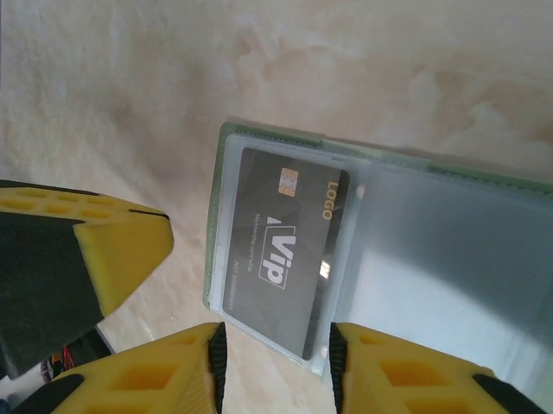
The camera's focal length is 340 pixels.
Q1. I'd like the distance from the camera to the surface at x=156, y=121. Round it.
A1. 8 inches.

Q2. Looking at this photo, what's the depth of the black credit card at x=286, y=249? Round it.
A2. 6 inches.

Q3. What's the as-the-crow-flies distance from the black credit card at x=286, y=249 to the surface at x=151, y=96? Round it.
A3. 5 inches.

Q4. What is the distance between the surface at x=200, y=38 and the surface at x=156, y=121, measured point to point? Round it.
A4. 2 inches.

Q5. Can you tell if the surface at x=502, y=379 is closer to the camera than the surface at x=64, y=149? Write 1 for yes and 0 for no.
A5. 1

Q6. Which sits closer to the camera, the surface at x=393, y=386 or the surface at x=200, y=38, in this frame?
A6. The surface at x=393, y=386.

